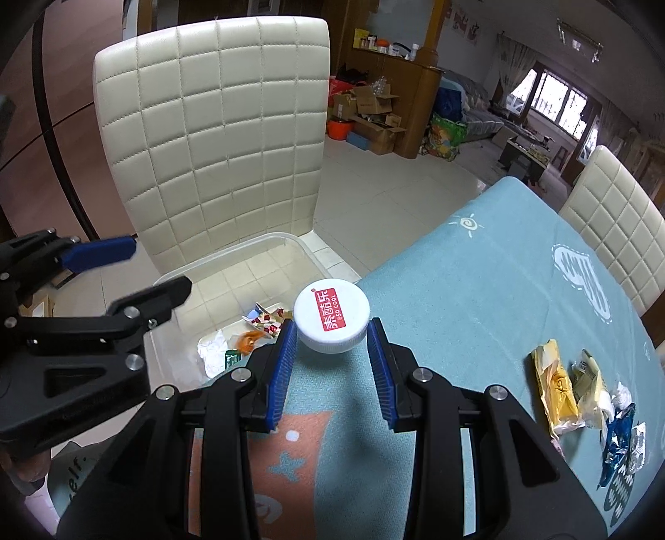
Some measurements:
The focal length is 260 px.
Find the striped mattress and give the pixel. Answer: I can't answer that: there isn't a striped mattress in the photo.
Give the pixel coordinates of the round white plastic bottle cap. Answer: [331, 318]
